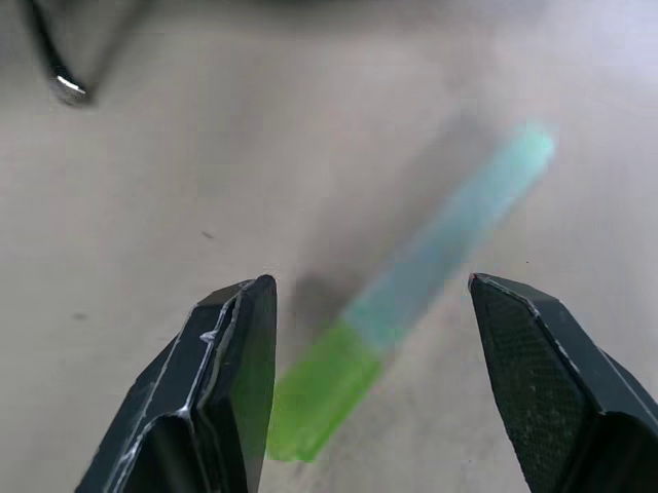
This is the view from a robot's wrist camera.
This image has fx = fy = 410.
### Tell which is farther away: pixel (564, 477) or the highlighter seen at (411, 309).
the highlighter seen at (411, 309)

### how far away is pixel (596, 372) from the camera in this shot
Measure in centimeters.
6.0 cm

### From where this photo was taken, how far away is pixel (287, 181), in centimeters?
12.3 cm

